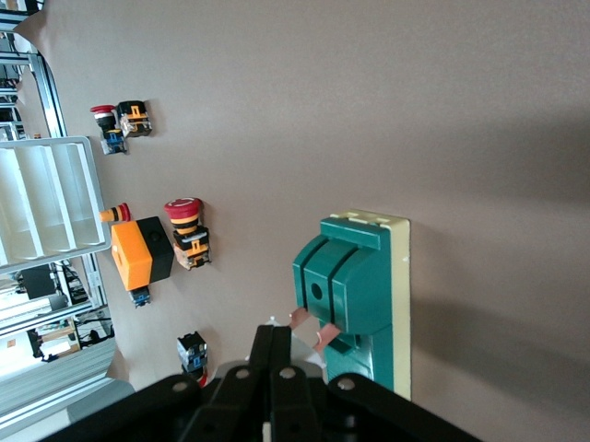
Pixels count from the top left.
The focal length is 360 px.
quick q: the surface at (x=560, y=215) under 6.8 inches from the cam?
yes

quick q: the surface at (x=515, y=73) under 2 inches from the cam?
no

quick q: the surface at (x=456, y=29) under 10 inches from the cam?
yes

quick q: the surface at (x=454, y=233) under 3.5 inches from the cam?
no

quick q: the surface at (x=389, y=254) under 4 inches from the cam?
no

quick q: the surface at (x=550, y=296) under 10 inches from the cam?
yes

